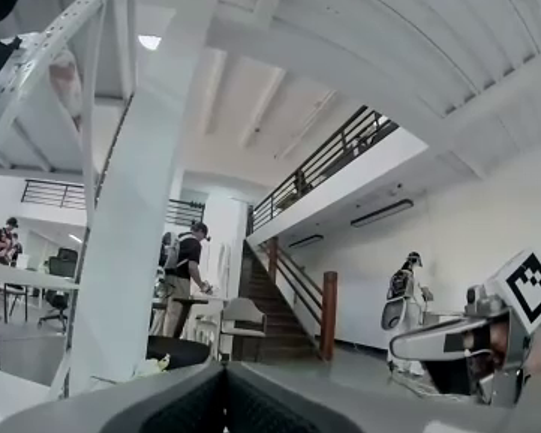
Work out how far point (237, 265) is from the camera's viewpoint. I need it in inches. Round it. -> 106
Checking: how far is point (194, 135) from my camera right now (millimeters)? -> 5870
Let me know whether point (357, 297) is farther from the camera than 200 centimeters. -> Yep.
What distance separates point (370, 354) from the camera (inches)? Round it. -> 127
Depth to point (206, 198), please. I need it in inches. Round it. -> 245
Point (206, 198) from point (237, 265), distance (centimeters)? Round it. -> 396
